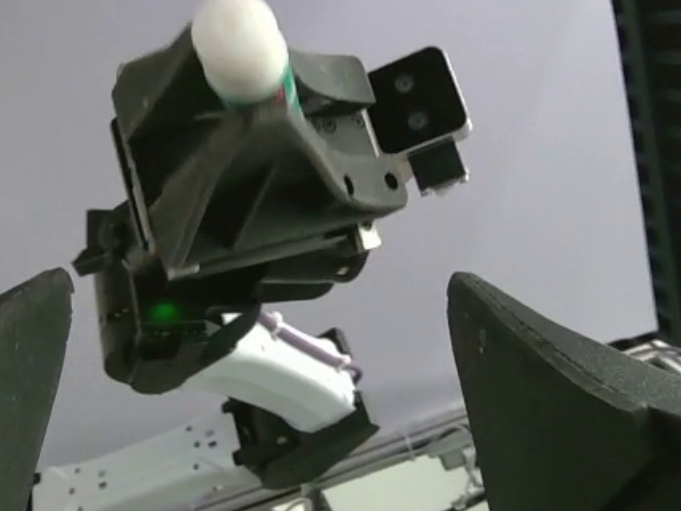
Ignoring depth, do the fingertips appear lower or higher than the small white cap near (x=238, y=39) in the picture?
The fingertips are lower in the picture.
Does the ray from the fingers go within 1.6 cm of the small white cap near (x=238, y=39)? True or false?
False
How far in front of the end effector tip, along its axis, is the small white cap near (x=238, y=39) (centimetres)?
Estimated 5.1 cm.
